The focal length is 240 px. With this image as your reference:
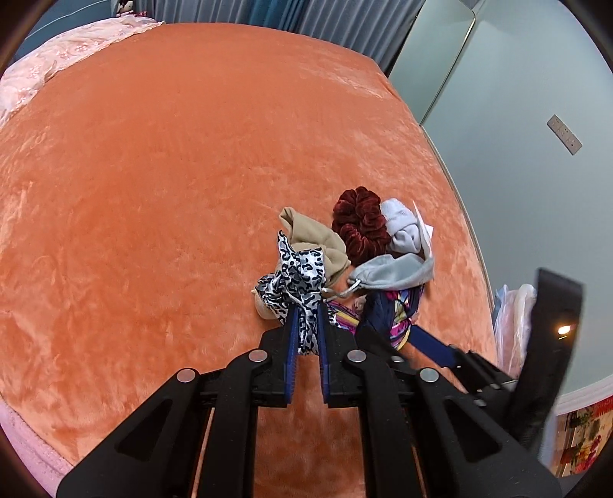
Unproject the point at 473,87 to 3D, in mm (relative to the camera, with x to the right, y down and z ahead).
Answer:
(1229, -1193, 1101)

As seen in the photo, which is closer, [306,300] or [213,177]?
[306,300]

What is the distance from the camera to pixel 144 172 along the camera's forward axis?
22.7 centimetres

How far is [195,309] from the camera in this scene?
0.177 meters

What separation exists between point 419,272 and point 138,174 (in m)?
0.326

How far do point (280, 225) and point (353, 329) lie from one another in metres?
0.128

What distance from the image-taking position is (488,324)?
10.68 inches

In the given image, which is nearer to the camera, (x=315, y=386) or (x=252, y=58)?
(x=315, y=386)

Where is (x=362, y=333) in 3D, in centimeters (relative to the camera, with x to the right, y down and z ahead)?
(4.1, 6.2, 16.4)

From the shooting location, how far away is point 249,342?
0.178m

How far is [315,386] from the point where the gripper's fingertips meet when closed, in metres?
0.091

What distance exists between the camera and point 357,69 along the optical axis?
0.720 meters

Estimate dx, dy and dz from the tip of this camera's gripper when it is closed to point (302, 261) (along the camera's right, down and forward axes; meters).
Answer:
(-0.003, -0.028, 0.005)

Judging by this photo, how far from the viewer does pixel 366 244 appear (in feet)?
0.789

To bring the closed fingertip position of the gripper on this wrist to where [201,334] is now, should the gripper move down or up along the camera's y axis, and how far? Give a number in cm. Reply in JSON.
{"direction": "down", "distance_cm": 3.4}

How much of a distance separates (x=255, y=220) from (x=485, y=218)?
4.535ft

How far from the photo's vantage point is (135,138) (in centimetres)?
24.9

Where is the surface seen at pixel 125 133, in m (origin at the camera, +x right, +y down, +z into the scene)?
(-0.279, -0.179, 0.249)

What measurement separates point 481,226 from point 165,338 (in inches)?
58.75

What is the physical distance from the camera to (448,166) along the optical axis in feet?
4.689

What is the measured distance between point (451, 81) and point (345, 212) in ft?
6.911

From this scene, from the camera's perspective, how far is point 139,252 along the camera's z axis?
183 mm

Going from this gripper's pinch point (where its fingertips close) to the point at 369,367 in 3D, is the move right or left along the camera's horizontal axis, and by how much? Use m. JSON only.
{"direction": "right", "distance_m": 0.022}

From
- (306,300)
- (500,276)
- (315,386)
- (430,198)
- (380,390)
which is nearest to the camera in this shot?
(380,390)

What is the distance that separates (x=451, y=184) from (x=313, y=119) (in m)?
1.421

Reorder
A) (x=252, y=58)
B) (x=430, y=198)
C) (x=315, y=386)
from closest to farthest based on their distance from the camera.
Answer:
(x=315, y=386) < (x=430, y=198) < (x=252, y=58)

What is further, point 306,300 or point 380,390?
point 306,300
